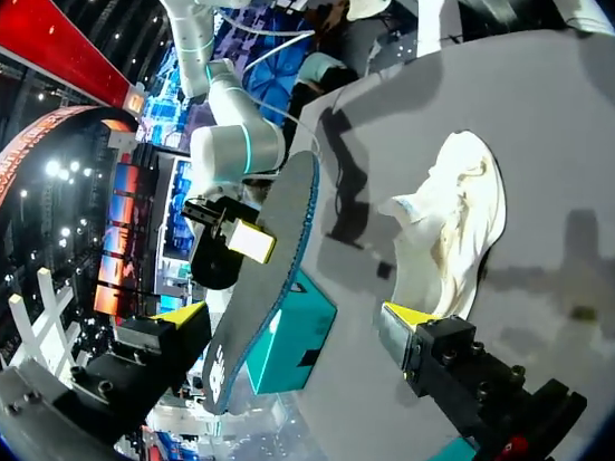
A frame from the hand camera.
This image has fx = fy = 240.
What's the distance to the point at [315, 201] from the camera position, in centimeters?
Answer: Approx. 15.1 centimeters
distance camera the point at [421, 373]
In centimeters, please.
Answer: Approx. 6.8 centimeters
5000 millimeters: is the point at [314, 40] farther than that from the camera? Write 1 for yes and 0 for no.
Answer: 0
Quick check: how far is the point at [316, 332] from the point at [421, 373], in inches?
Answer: Approx. 19.3 inches
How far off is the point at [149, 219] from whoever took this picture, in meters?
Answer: Approx. 5.232 meters
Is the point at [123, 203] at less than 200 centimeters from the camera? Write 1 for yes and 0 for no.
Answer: 0
